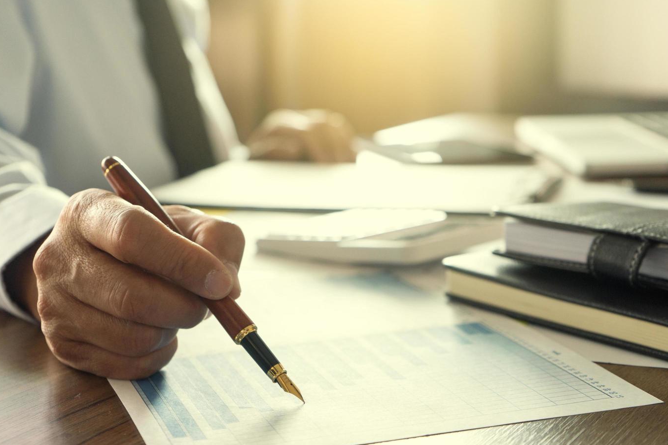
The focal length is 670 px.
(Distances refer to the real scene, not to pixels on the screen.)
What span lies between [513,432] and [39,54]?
0.74 meters

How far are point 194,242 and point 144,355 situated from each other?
0.07m

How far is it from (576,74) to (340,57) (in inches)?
51.3

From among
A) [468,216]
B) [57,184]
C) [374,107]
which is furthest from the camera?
[374,107]

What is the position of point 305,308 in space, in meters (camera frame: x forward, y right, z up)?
(0.52, -0.02, -0.07)

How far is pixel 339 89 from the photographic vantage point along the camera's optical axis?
2746 millimetres

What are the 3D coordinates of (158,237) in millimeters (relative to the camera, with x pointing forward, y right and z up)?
(368, -97, -8)

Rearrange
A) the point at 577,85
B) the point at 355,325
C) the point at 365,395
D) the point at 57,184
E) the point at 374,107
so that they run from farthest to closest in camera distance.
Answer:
the point at 374,107, the point at 577,85, the point at 57,184, the point at 355,325, the point at 365,395

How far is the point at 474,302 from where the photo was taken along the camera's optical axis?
1.70 feet

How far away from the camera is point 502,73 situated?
6.76 ft

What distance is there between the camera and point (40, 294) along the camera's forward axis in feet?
1.38

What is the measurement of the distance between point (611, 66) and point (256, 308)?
1143 mm

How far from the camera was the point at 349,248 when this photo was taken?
614 millimetres

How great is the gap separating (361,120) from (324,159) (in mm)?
1538

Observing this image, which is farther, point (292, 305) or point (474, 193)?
point (474, 193)

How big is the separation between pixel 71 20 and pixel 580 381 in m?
0.81

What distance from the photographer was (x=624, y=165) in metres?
0.89

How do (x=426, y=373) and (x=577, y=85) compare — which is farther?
(x=577, y=85)

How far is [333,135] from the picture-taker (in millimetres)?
1265

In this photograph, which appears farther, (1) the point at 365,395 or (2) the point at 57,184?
(2) the point at 57,184

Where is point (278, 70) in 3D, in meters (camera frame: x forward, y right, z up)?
(2.80, -0.23, 0.64)

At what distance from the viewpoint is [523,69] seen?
1.93m

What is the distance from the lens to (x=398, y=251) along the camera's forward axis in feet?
1.98
